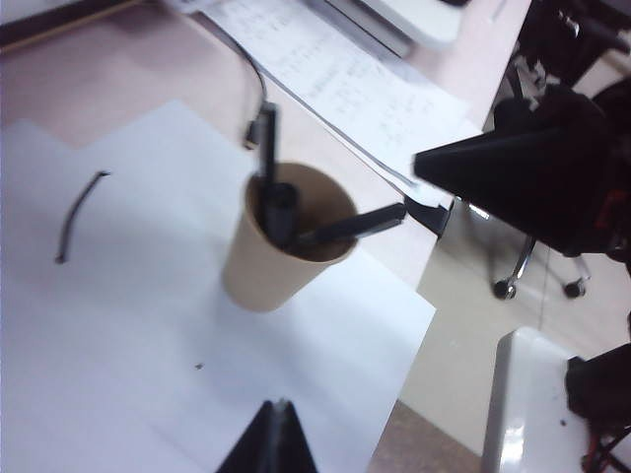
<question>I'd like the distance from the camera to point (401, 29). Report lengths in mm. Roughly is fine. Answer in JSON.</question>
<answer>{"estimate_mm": 578}</answer>
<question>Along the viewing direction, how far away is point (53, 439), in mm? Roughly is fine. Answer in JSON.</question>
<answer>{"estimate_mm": 232}</answer>
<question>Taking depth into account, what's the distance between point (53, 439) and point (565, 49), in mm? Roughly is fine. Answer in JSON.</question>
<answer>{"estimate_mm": 2062}</answer>
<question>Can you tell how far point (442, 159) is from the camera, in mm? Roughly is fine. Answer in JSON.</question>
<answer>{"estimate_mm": 218}</answer>
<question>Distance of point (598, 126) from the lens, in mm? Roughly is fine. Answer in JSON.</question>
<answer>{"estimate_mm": 194}</answer>
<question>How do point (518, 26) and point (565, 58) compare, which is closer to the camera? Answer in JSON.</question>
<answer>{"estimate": "point (518, 26)"}</answer>
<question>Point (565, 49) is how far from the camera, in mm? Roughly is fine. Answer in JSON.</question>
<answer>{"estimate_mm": 1767}</answer>
